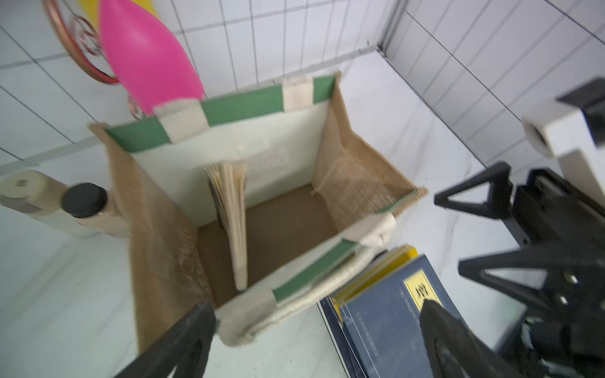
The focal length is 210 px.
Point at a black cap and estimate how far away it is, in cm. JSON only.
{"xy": [85, 197], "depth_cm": 27.8}
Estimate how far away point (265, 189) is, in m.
0.377
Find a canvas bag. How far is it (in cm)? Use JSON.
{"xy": [328, 194], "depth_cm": 37.4}
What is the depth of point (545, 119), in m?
0.155
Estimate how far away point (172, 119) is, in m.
0.194
